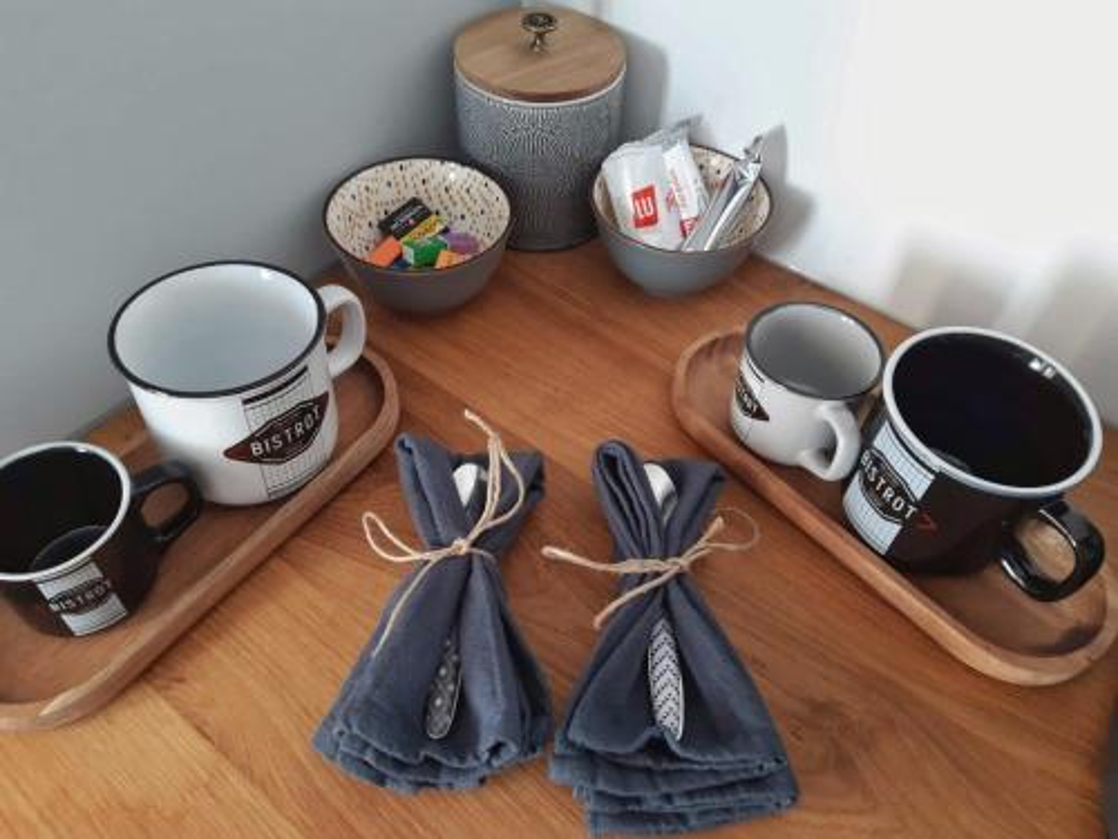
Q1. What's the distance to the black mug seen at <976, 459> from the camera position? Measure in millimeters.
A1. 615 mm

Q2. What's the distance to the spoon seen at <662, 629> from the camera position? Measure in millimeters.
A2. 565 mm

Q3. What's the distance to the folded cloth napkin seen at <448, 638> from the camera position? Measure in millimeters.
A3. 557 mm

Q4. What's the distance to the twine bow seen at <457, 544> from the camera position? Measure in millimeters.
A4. 574 mm

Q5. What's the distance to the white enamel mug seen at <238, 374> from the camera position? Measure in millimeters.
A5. 646 mm

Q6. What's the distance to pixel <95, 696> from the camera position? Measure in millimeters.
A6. 550 mm

